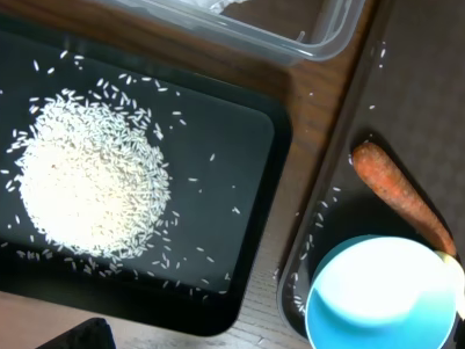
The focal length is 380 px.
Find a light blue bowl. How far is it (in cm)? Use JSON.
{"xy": [380, 299], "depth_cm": 33.1}
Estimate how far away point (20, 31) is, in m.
0.27
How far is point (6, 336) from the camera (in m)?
0.32
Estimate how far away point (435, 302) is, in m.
0.30
